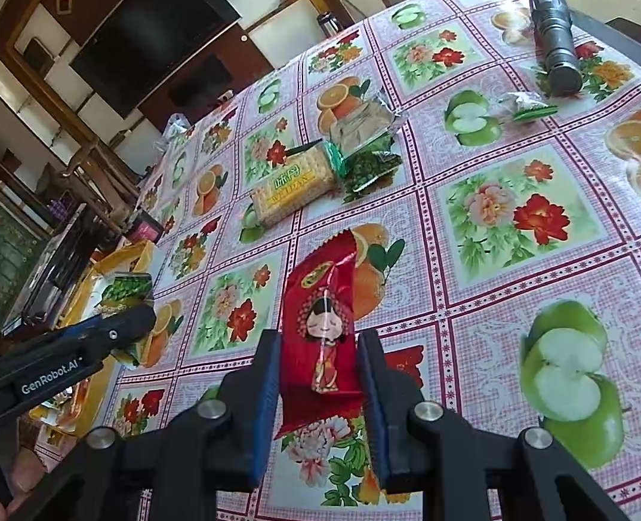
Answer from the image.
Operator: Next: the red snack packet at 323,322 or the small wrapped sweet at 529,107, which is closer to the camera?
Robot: the red snack packet
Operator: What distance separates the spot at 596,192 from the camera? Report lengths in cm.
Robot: ~17.9 cm
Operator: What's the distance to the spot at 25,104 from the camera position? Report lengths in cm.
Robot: ~222.4 cm
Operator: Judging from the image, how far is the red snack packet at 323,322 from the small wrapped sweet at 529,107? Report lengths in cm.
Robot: ~24.3 cm
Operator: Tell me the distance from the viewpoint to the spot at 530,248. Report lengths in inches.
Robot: ~7.5 in
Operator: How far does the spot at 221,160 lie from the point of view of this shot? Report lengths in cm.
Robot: ~54.0 cm
